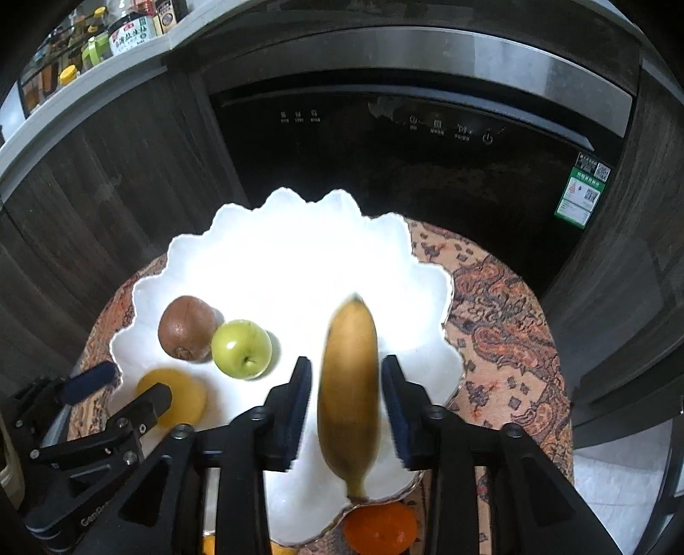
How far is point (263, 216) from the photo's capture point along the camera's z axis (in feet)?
0.81

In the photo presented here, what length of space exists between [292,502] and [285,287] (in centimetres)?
18.8

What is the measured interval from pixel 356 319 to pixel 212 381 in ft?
0.56

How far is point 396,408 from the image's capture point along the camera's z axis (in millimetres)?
82

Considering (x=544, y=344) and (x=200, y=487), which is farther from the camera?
(x=544, y=344)

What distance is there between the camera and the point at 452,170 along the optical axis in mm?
266

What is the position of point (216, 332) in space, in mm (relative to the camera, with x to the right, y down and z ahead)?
(-100, 30, 187)

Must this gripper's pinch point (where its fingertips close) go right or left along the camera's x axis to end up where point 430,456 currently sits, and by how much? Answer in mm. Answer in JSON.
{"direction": "right", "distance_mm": 23}

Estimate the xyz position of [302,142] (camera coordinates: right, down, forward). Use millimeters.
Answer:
(-63, -223, 341)

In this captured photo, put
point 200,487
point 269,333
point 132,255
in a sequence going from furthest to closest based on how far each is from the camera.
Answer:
1. point 132,255
2. point 269,333
3. point 200,487

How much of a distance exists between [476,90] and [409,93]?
0.07m

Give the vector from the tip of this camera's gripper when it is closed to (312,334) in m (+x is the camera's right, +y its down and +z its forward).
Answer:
(-0.029, -0.002, 0.093)

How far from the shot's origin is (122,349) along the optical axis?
17.4cm

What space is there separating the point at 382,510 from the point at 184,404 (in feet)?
0.49

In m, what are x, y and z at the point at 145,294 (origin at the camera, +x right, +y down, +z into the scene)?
(-0.199, 0.001, 0.208)

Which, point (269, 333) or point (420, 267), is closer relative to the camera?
point (420, 267)

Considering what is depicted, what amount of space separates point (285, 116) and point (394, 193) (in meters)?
0.20

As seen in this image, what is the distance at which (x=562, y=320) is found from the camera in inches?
12.74

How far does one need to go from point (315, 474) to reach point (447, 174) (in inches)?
12.75

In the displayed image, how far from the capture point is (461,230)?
0.33 meters

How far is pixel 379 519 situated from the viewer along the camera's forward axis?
0.11m

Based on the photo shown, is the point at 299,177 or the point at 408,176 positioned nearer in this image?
the point at 408,176

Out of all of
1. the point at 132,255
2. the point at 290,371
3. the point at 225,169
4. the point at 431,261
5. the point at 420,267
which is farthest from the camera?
the point at 225,169

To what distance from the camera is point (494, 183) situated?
24.6 cm

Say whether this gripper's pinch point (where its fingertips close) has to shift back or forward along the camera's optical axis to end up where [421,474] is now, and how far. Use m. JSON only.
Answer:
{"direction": "back", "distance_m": 0.028}

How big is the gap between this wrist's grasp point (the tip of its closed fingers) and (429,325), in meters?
0.07

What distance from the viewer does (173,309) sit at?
195 millimetres
